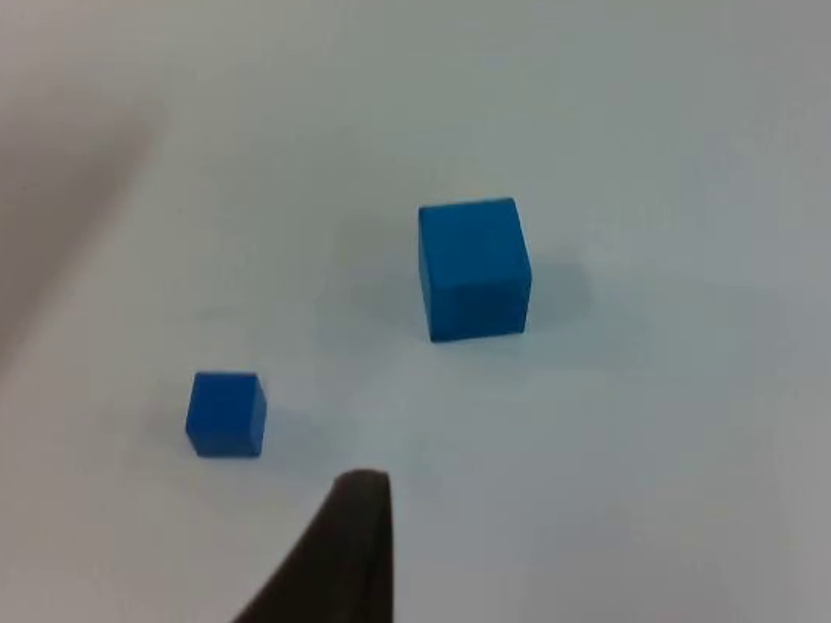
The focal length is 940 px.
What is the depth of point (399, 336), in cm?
48.0
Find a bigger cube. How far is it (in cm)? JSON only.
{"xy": [476, 271], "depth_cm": 44.1}
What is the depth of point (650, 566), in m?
0.406
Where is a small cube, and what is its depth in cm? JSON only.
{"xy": [226, 416], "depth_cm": 41.9}
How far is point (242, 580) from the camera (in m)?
0.405
